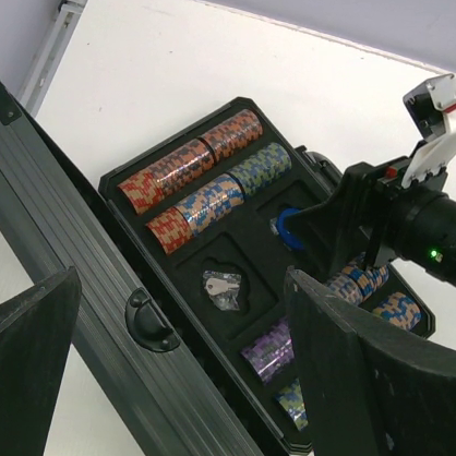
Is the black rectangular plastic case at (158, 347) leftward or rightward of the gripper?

Left.

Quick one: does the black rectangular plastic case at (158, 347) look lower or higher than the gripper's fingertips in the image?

Lower.

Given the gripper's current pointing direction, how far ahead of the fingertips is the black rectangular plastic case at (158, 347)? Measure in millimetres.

Approx. 5 millimetres.

